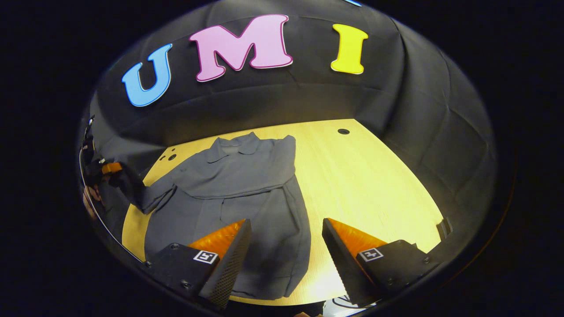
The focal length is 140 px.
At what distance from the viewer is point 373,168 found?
364 millimetres

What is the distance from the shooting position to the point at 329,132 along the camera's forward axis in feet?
1.84

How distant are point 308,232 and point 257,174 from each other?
227 mm

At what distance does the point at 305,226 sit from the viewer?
25.8cm

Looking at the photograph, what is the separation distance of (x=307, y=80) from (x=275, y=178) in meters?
0.43

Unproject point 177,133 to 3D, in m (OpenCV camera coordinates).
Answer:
(-0.559, -0.172, 0.581)

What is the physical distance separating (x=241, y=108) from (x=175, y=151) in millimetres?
467

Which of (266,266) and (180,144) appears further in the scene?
(180,144)

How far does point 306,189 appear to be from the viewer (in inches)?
13.52

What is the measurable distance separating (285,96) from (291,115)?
118mm

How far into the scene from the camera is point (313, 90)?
1.620ft

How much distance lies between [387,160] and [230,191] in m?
0.50

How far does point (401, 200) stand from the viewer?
10.09 inches

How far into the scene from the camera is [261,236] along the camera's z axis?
0.807 feet

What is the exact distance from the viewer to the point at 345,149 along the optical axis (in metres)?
0.46

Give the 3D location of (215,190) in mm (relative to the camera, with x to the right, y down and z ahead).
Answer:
(-188, 89, 352)

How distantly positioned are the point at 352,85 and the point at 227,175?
0.63 metres

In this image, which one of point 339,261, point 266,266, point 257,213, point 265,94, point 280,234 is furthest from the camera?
point 265,94

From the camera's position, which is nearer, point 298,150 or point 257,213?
point 257,213

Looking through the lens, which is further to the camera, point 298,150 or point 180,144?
point 180,144

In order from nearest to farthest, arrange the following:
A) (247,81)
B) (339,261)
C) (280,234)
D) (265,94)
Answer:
(339,261), (280,234), (247,81), (265,94)

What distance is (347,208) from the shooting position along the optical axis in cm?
28.1

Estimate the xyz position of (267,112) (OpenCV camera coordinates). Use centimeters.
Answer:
(-6.9, -24.6, 57.4)
